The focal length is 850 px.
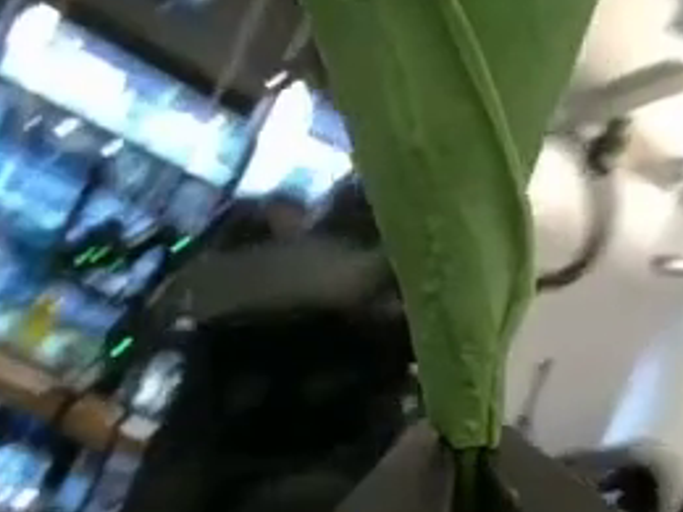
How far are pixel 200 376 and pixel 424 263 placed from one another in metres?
0.120

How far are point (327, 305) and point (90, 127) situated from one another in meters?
4.100

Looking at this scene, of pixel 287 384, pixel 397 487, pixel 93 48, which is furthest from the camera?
pixel 93 48

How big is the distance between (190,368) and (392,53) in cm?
12.8

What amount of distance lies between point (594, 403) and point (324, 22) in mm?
4856

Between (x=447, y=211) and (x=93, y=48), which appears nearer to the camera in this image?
(x=447, y=211)

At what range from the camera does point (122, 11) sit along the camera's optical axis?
4170mm

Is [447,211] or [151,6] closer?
[447,211]

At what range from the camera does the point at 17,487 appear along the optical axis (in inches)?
115.44

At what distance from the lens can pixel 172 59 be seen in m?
4.200

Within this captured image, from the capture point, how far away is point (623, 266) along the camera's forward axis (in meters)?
4.777

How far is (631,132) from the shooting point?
14.959ft

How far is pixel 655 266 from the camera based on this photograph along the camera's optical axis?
15.694 ft

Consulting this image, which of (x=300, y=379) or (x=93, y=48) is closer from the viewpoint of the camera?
(x=300, y=379)

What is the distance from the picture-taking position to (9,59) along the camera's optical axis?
13.301 ft

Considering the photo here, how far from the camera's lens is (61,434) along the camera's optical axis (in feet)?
5.786

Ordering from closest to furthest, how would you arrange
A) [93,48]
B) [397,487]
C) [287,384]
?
[397,487]
[287,384]
[93,48]

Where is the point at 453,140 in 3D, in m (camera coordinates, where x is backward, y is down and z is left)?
(-0.093, -0.012, -0.012)

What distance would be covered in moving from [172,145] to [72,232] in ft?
2.027

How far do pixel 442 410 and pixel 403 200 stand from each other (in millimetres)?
24

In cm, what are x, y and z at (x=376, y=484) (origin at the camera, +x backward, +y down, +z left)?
(-8.4, 2.3, -0.4)

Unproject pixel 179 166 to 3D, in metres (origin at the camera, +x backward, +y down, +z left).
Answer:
(-4.136, -0.417, 0.763)

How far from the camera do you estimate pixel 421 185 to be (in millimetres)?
93
